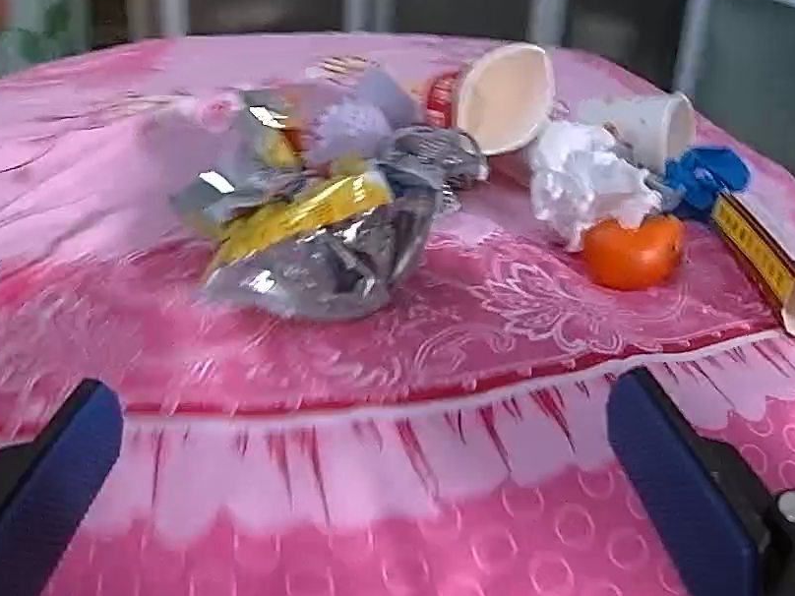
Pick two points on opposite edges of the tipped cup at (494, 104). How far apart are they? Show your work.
True span ≈ 6.2 cm
Edge pixels: (474, 61), (516, 151)
Span in the image = √((516 - 474)² + (151 - 61)²) = 99 px
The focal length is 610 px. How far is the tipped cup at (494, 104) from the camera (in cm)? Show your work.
Depth = focal length · true span / span in the image = 610 · 6.2 / 99 = 38.2 cm
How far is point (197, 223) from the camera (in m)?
0.324
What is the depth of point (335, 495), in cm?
17.7
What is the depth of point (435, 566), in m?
0.158
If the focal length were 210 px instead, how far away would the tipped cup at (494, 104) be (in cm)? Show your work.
Depth = focal length · true span / span in the image = 210 · 6.2 / 99 = 13.2 cm
